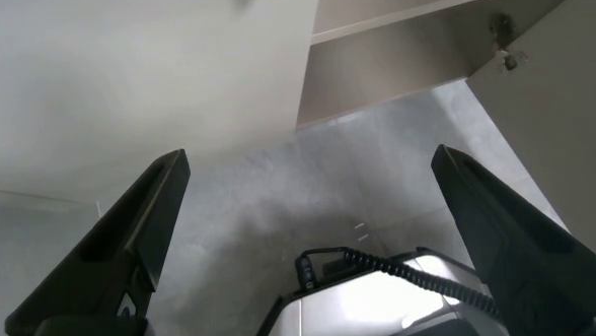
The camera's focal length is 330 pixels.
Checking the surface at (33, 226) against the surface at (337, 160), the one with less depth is the surface at (33, 226).
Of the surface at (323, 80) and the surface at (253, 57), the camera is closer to the surface at (253, 57).
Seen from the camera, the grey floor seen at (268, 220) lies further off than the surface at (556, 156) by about 14.5 cm.
